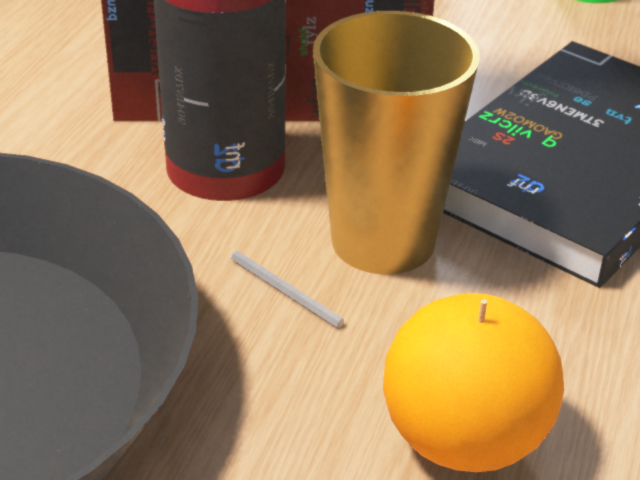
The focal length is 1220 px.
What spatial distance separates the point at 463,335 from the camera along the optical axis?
474mm

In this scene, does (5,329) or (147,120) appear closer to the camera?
(5,329)

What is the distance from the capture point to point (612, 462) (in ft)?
1.683

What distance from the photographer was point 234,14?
58.0 centimetres

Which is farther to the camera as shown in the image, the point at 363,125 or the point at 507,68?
the point at 507,68

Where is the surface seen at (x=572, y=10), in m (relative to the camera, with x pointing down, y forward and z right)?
(-0.154, 0.821, 0.170)

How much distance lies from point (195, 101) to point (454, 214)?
0.484 ft

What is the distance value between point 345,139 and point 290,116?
157 millimetres

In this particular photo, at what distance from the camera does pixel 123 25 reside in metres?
0.665

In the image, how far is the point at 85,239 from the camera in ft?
1.936

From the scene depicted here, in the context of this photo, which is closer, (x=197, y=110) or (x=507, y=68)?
(x=197, y=110)

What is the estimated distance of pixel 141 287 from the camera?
56.4cm

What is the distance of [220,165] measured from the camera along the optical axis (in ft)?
2.078

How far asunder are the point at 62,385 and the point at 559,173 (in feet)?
0.912

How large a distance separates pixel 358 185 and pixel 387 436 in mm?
119

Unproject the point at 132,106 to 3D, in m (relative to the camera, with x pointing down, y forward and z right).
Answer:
(-0.076, 0.698, -0.107)

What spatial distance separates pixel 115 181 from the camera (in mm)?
660
